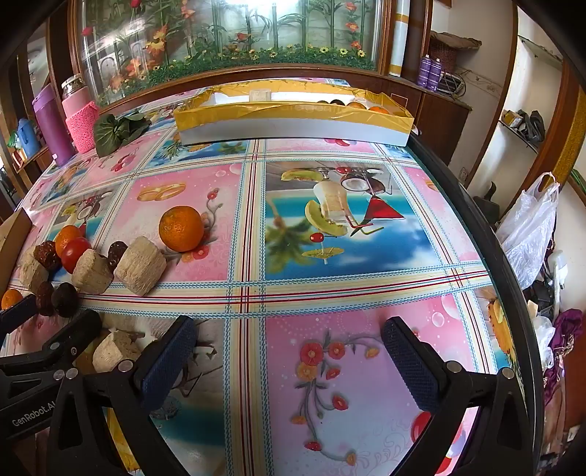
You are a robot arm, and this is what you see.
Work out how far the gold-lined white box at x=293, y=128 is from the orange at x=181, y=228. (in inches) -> 6.8 in
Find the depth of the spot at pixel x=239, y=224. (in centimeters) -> 15.6 cm
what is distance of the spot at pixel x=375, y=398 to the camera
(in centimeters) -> 8.8 cm
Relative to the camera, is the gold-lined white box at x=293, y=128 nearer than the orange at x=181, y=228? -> no
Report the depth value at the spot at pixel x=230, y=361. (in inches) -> 4.0 in
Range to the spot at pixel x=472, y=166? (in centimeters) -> 94.5 cm
